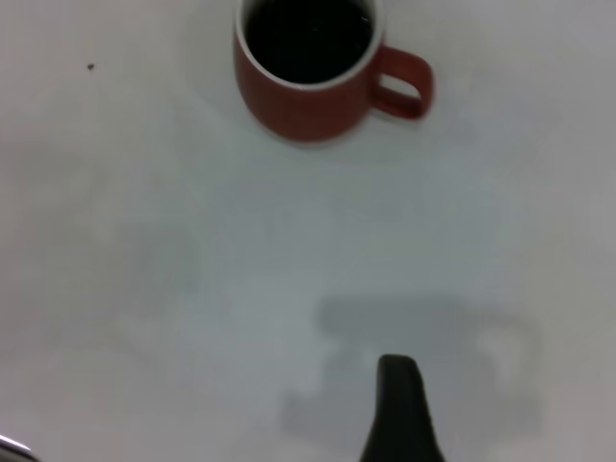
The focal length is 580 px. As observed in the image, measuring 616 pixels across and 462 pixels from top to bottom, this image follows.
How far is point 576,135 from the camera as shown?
0.41m

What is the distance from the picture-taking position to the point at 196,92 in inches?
15.98

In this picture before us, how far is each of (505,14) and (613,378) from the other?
260 millimetres

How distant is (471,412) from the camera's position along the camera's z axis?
0.38 m

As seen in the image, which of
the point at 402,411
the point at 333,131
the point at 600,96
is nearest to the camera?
the point at 402,411

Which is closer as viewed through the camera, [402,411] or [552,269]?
[402,411]

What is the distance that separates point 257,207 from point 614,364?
25.5 cm

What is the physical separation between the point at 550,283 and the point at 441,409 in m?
0.11

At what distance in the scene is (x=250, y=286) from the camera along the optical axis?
385 mm

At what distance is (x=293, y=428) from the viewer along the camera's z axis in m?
0.37

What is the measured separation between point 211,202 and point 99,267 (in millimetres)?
83

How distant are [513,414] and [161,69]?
32.8 cm

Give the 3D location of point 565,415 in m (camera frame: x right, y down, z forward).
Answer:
(0.168, 0.115, 0.377)

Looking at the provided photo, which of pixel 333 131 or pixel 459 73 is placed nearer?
pixel 333 131

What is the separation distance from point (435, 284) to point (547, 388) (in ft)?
0.31

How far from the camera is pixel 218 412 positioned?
0.37 m

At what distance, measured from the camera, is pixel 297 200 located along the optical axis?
0.40 metres

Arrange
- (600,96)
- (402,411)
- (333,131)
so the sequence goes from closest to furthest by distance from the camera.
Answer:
(402,411) < (333,131) < (600,96)

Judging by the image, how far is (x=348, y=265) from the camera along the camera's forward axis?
389 mm

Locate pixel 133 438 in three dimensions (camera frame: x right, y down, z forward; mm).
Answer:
(-105, 126, 367)

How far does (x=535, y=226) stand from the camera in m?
0.40

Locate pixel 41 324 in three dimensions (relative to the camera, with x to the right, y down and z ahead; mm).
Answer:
(-166, 57, 376)
